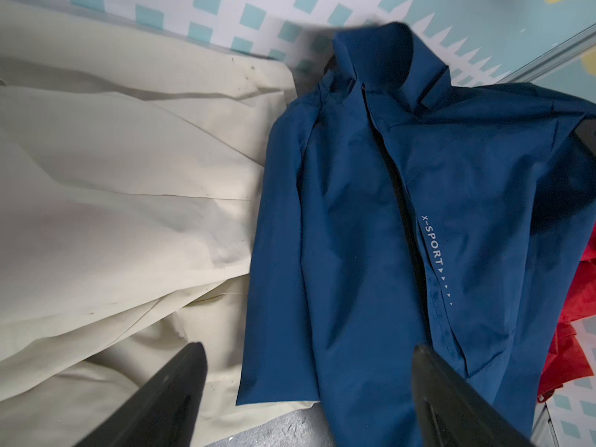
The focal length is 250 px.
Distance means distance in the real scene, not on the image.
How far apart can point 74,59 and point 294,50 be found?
29.6cm

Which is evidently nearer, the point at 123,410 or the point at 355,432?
the point at 123,410

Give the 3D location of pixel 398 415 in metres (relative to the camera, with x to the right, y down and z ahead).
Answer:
(0.097, 0.172, 0.240)

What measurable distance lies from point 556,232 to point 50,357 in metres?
0.417

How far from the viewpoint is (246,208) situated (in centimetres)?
25.3

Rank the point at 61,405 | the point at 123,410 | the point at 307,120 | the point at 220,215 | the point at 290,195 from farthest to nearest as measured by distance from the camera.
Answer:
the point at 307,120 > the point at 290,195 > the point at 220,215 > the point at 61,405 > the point at 123,410

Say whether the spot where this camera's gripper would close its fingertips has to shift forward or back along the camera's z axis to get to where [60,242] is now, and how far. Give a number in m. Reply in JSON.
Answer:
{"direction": "forward", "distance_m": 0.040}

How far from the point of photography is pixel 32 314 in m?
0.134

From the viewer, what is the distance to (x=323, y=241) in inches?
9.81

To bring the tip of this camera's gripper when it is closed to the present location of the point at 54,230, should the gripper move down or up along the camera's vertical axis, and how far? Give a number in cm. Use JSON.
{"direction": "up", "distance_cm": 4.5}

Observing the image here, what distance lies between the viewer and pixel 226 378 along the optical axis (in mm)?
255

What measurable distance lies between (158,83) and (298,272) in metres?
0.244

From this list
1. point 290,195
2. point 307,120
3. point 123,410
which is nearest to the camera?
point 123,410

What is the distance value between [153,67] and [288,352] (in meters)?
0.312

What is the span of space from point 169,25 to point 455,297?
17.84 inches

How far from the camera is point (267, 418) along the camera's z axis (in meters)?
0.272

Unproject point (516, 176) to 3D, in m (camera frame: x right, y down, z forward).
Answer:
(0.218, -0.044, 0.240)

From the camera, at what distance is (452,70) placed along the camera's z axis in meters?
0.544

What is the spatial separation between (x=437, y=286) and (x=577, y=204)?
16.9cm

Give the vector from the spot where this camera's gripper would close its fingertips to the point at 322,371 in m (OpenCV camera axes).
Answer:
(0.020, 0.081, 0.138)

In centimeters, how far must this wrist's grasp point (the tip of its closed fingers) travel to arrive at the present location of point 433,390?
4.3

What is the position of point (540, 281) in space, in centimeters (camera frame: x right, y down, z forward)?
(25.0, 5.6, 24.9)

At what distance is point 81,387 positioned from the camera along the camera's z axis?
0.495 ft

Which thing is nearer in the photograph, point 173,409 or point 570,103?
point 173,409

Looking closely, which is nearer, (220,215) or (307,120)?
(220,215)

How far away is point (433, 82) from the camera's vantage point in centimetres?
28.2

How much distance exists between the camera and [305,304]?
24.9 centimetres
